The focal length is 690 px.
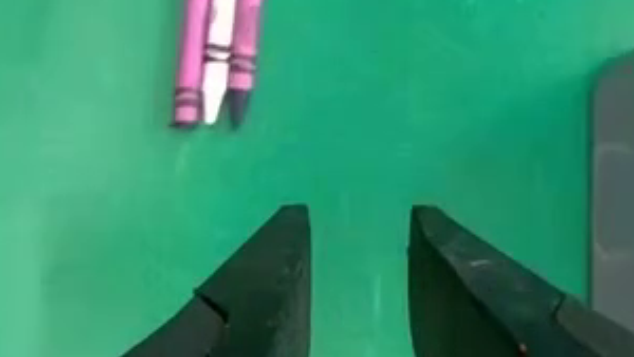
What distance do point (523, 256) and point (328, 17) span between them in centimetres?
11.1

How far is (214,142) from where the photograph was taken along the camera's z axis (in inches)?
9.14

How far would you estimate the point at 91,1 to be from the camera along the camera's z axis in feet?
0.737

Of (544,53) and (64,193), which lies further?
(544,53)

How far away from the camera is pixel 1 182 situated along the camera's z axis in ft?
0.718

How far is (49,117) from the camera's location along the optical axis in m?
0.222

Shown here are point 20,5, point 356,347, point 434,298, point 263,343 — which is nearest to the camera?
point 263,343

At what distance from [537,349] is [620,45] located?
22.8 cm

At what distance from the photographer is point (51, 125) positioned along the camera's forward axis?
0.222 m

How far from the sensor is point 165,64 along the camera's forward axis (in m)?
0.229

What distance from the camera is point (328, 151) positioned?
0.240m

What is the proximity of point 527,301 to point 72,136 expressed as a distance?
181 millimetres

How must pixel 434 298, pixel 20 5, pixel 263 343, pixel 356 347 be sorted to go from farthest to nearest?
pixel 356 347 → pixel 20 5 → pixel 434 298 → pixel 263 343

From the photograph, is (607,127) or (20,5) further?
(607,127)

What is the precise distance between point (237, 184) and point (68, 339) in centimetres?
7.3

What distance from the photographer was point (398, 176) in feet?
0.802

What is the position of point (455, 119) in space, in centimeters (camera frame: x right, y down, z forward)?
(5.0, -2.2, 24.9)

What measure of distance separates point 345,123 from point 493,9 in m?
0.071

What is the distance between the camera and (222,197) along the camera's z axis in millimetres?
232

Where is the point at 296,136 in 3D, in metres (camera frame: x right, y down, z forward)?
(-0.007, -0.015, 0.238)

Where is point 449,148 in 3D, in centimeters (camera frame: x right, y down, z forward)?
(4.7, -1.1, 24.8)
